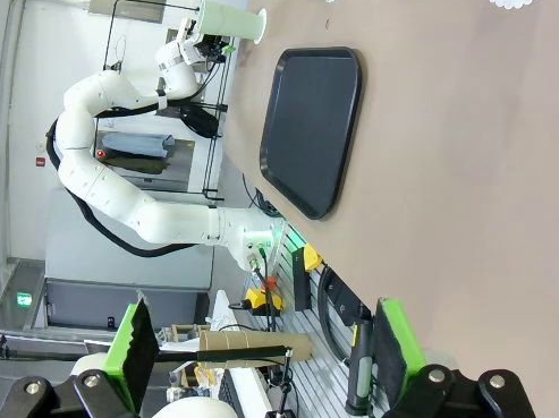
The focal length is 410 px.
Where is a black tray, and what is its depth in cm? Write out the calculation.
Pixel: (316, 80)
Edge pixels: (293, 203), (324, 48)
Span in pixels = sqrt((324 - 293)^2 + (203 - 48)^2) = 158 px
Real span ≈ 26.5 cm
Distance from the camera = focal length * real span / span in pixels = 410 * 26.5 / 158 = 68.8 cm
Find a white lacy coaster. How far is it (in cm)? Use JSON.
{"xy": [506, 1], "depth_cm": 30.0}
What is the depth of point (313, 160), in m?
0.660
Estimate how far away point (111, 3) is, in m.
3.806
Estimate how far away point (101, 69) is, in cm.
399.5
